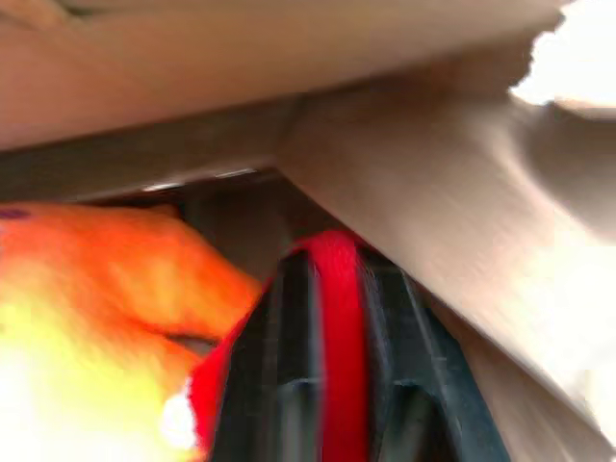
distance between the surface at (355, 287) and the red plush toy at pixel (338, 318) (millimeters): 8
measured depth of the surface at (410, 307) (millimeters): 71
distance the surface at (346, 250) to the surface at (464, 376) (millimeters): 35
